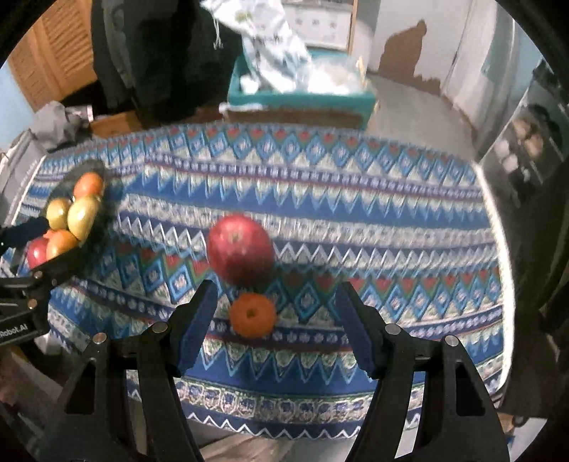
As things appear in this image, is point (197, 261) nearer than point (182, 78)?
Yes

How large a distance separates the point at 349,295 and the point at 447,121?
1.591 meters

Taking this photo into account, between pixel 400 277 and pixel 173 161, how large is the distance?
34.8 cm

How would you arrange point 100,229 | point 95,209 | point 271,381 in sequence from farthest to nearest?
point 100,229 → point 95,209 → point 271,381

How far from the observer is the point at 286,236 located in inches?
10.35

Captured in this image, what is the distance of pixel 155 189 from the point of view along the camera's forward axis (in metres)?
0.271

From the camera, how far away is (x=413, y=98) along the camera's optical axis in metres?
1.063

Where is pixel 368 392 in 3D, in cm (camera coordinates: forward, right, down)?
(16.3, 9.5, 16.6)

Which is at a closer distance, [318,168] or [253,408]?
[253,408]

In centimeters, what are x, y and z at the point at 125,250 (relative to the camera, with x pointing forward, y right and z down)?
(23.0, -18.9, 2.6)

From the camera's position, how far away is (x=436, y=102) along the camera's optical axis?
3.522ft

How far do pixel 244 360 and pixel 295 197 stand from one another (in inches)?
8.12

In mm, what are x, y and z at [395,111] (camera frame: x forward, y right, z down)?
(968, 680, -668)

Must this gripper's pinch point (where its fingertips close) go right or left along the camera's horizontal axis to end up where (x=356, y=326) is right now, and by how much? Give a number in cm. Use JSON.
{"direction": "right", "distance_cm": 3.0}

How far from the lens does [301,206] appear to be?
28.0 centimetres

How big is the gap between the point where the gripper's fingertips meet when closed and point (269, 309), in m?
0.070

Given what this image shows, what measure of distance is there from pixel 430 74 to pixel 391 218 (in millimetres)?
1710

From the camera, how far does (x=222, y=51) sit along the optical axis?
435 mm

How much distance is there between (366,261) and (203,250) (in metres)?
0.196

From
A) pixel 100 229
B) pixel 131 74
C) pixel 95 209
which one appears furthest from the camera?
pixel 131 74

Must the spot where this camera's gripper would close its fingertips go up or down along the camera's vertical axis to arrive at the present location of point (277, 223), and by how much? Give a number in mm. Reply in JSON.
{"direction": "up", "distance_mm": 44}

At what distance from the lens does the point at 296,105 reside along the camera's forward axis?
0.438 meters

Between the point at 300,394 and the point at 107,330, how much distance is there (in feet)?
0.746

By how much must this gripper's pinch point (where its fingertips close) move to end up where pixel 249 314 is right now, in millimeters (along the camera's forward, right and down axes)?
(54, -24, 39)

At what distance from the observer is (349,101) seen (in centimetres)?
42.3

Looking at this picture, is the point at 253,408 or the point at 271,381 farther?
the point at 271,381

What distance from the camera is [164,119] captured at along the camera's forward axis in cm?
76.6
